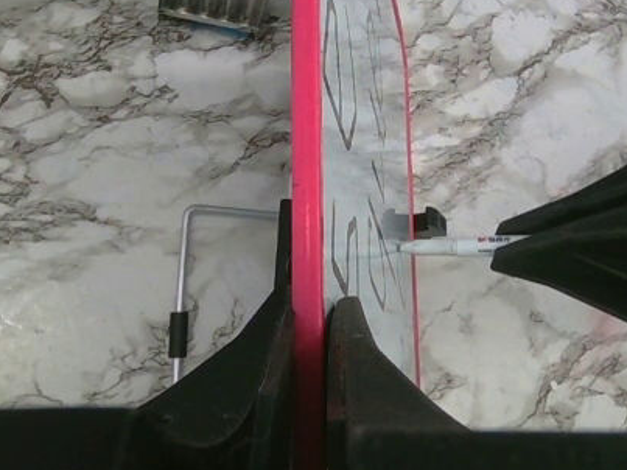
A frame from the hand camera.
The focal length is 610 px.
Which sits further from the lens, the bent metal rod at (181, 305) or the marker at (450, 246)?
The bent metal rod is more distant.
